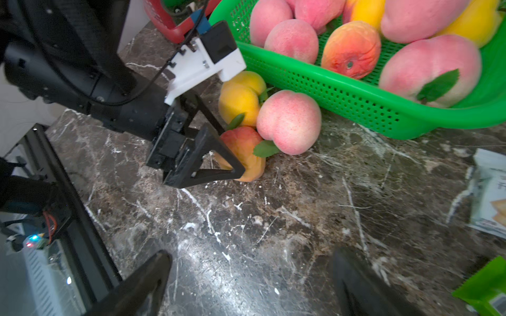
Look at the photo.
Please report the left/right offset of the pink peach at <288, 121> from the gripper.
A: right by 4.1 centimeters
B: left by 4.1 centimeters
A: right by 4.1 centimeters
i need the depth for the bright green perforated plastic basket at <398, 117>
A: 18.6 centimeters
B: 8.8 centimeters
A: 18.6 centimeters
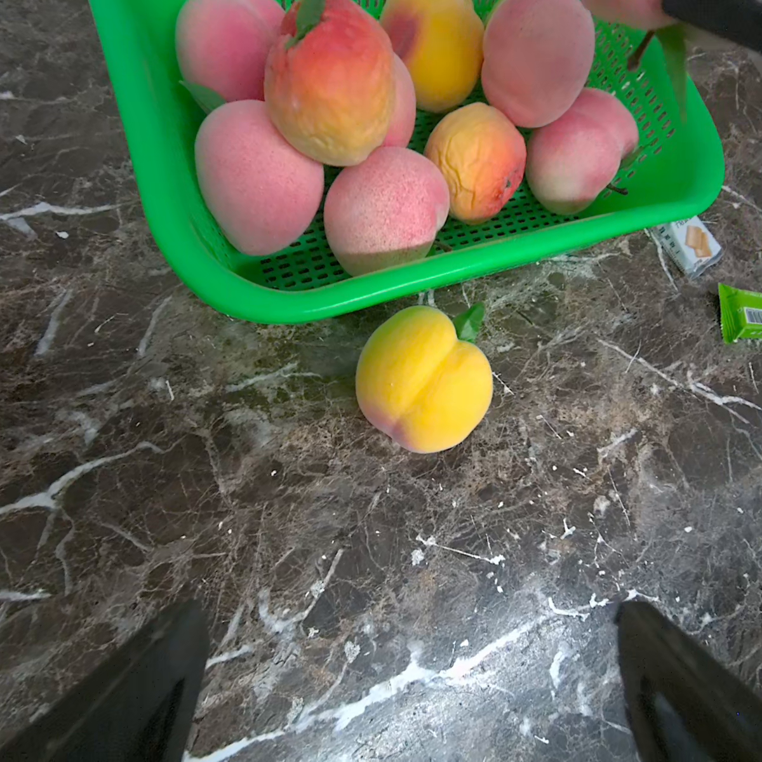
Please report the left/right offset of the orange-red peach at <330, 83> from the gripper.
A: right by 3.5 centimeters
B: left by 3.5 centimeters
B: left by 3.5 centimeters
i need the depth for the orange-red peach at <330, 83>
A: 19.6 centimeters
B: 9.3 centimeters
A: 19.6 centimeters
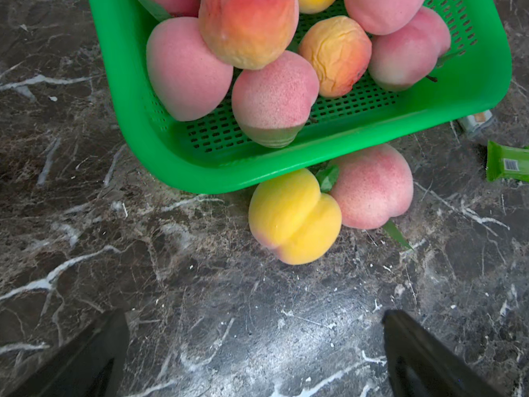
Please report the left/right offset of the yellow peach at <336, 44> from the gripper.
A: right by 7.9 centimeters
B: left by 7.9 centimeters
A: right by 7.9 centimeters
i need the depth for the green snack packet
A: 36.1 centimeters
B: 58.1 centimeters
A: 36.1 centimeters
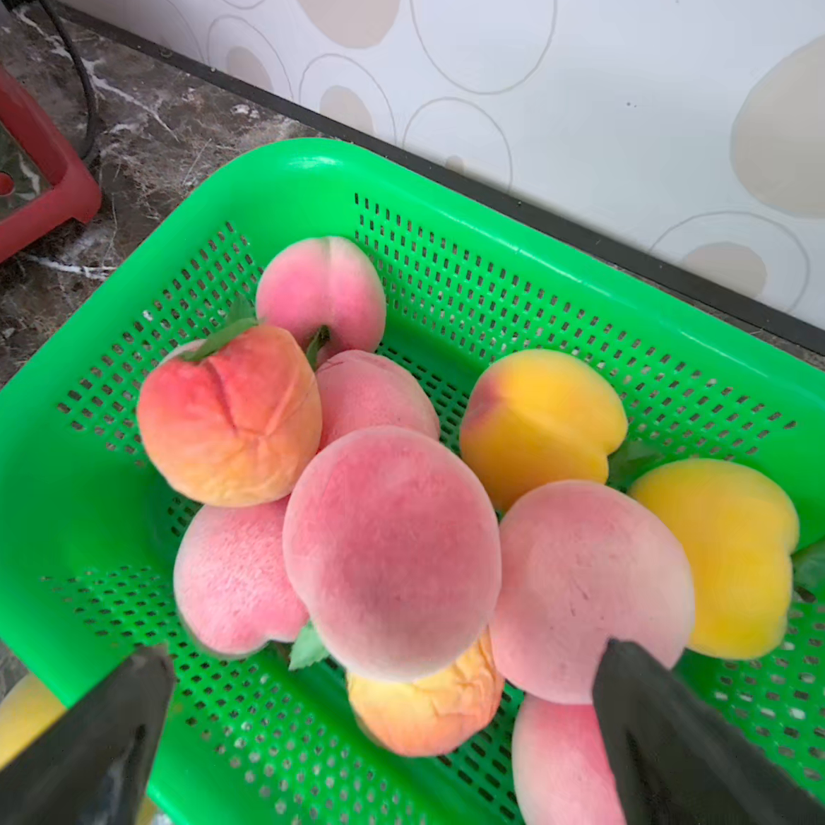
Please report the left/right offset of the basket at <66, 520> from the gripper.
A: left by 16.3 centimeters
B: right by 16.3 centimeters
A: left by 16.3 centimeters
i need the depth for the basket at <66, 520>
A: 23.9 centimeters
B: 13.7 centimeters
C: 41.8 centimeters
D: 73.1 centimeters
A: 23.9 centimeters
